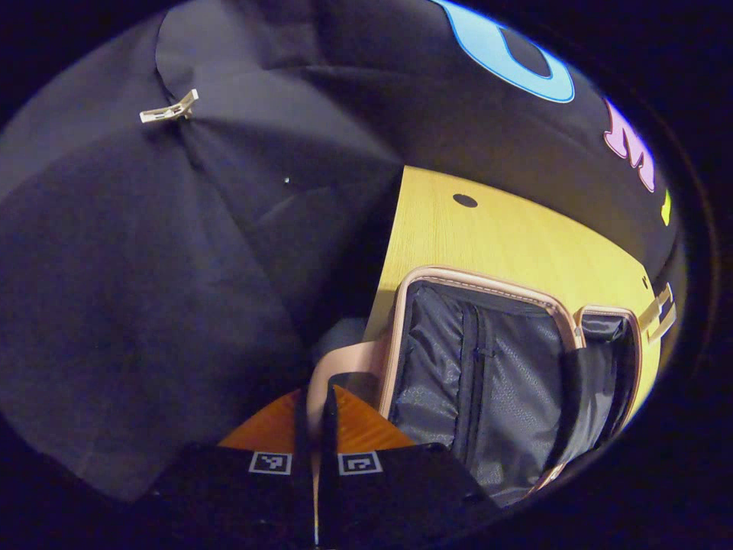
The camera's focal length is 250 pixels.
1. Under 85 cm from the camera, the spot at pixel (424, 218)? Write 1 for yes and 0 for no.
1
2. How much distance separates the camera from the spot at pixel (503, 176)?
about 0.448 m
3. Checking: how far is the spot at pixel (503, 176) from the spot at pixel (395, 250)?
about 0.365 m
